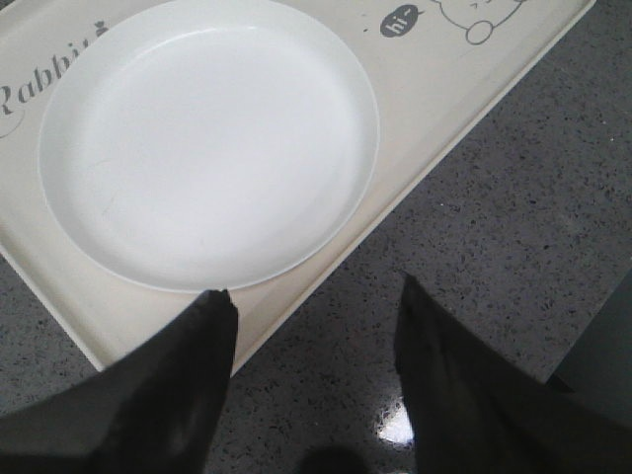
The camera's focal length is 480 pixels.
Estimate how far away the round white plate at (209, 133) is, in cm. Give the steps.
Physical size ≈ 18.1 cm
Opposite edges: (39, 145), (376, 145)
Size in pixels = 376 − 39 = 337 px
Depth = focal length × physical size / size in pixels = 480 × 18.1 / 337 = 25.8 cm
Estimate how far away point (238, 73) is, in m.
0.297
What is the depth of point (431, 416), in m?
0.097
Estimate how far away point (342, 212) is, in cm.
25.3
